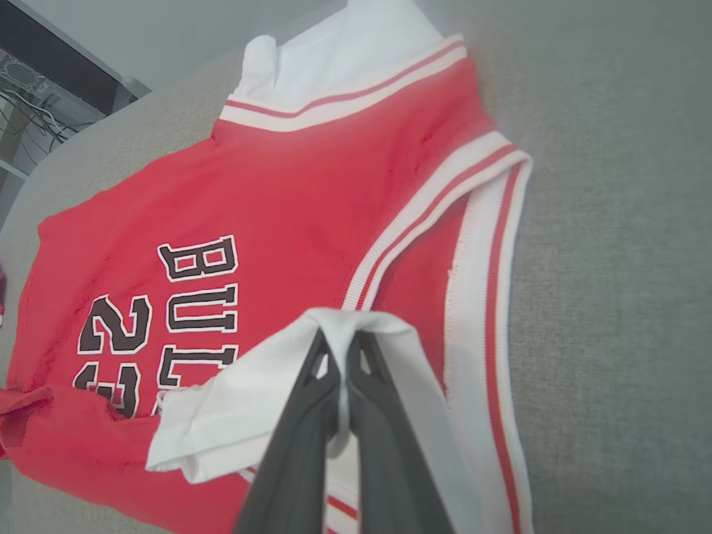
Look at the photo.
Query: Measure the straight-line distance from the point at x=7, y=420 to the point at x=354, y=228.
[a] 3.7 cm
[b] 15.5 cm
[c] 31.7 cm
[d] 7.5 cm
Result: [c]
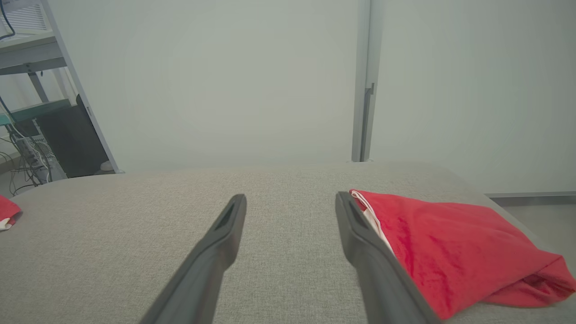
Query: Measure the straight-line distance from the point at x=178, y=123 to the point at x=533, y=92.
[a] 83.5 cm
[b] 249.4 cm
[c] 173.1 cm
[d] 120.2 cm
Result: [d]
